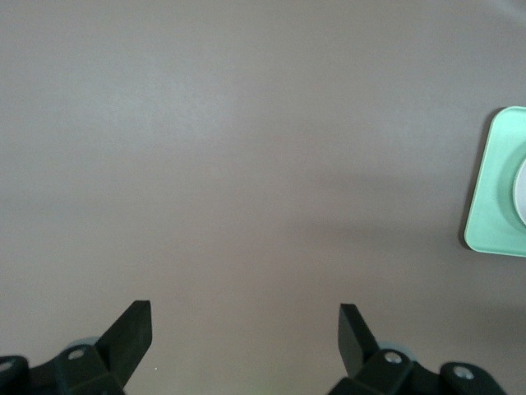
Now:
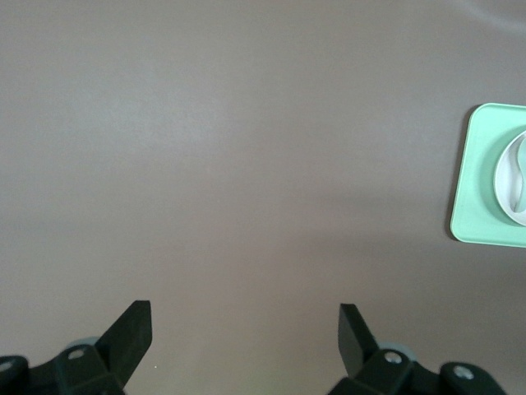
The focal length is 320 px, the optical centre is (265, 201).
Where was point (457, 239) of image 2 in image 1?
[470, 249]
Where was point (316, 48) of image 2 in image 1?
[330, 43]
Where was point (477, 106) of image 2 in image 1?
[501, 109]
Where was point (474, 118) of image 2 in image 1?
[496, 122]
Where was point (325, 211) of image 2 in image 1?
[333, 215]
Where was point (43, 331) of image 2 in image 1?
[42, 329]
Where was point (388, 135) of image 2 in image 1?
[403, 138]
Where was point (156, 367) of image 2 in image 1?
[156, 368]
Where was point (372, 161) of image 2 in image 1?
[385, 165]
